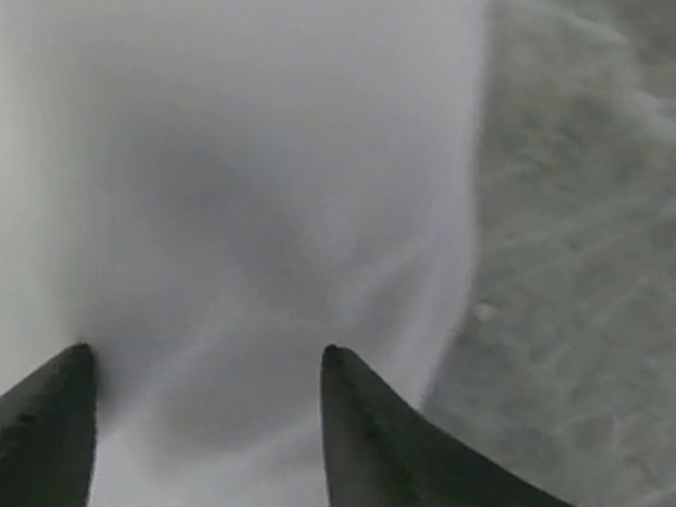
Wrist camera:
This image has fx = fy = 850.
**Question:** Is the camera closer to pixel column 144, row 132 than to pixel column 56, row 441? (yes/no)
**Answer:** no

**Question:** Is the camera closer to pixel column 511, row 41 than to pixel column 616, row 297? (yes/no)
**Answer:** yes

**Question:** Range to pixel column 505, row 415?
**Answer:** Depth: 8.5 inches.

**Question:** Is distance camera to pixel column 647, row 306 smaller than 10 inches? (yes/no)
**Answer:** yes

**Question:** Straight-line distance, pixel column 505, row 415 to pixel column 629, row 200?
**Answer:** They're about 2.4 inches apart.

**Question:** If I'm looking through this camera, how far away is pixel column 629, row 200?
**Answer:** 7.5 inches from the camera.

